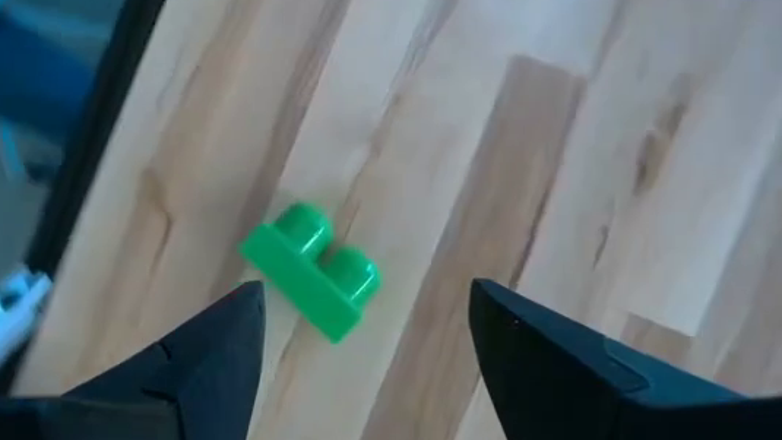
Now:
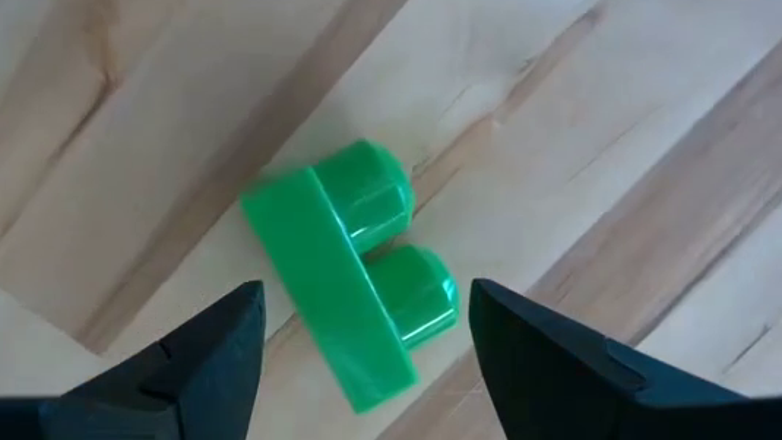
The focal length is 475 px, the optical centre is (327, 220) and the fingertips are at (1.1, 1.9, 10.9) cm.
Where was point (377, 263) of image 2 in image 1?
[326, 262]
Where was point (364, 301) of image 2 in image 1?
[319, 283]
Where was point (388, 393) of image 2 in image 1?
[347, 329]
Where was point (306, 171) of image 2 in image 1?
[266, 224]
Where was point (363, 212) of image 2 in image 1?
[302, 235]
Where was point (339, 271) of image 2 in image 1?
[299, 268]
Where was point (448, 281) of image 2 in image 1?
[368, 262]
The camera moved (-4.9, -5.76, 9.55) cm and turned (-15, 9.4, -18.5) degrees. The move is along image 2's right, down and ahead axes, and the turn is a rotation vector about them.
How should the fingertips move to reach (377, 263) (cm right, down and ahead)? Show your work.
Same point in image 1: (326, 262)
Lens distortion: small
Without the rotation = (326, 262) rotated by (15, -9.4, 18.5) degrees = (254, 123)
Parallax in y = 123 - 263 = -140 px
Pixels from centre = 123 - 220 = -97 px
Depth = (focal length × move down - pixels from centre × move ahead) / parallax = (475 × (-5.76) - (-97) × 9.55) / (-140) = (-2736 - (-926.35)) / (-140) = -1809.65 / (-140) = 12.9 cm
Right of the camera = (x - centre x) × depth / focal length = (377 - 327) × 12.9 / 475 = 1.4 cm
Down from the camera = (y - centre y) × depth / focal length = (263 - 220) × 12.9 / 475 = 1.2 cm
From the fingertips = (right, down, depth) - fingertips = (1.4, 1.2, 12.9) - (1.1, 1.9, 10.9) = (0.3, -0.7, 2.0) cm
If I closed now, would that point be between the fingertips? no
